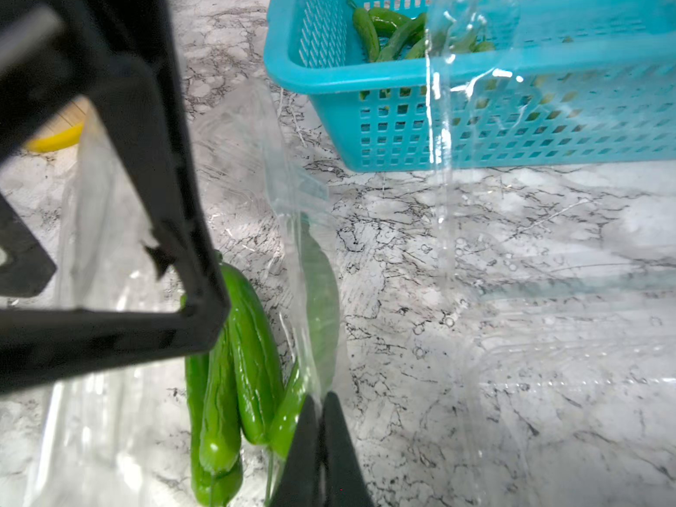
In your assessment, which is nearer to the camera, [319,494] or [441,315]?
[319,494]

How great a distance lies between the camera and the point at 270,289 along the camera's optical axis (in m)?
0.22

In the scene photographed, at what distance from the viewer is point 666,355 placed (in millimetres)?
175

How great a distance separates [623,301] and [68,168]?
1.603 ft

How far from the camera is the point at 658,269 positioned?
195 mm

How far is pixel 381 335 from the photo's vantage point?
0.641 ft

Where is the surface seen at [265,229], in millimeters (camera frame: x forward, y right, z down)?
(241, -61, -19)

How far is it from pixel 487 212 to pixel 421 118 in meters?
0.09

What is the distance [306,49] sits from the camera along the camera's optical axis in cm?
18.5

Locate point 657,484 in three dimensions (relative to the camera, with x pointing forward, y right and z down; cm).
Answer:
(15.3, 15.3, 10.3)

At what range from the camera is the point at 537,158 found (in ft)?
0.72

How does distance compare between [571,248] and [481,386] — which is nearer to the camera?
[481,386]

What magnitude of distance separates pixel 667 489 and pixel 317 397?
18.4 centimetres

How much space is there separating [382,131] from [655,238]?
0.19 meters

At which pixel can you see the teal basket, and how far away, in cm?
[502, 106], 16.9 cm

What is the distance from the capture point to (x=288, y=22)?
6.66 inches

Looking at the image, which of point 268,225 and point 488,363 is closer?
point 488,363

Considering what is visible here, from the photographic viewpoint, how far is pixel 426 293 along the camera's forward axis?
0.20 metres
